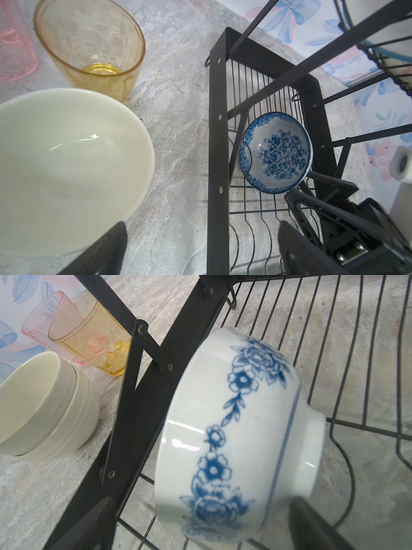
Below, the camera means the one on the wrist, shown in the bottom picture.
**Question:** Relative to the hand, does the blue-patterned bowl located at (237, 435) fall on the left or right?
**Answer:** right

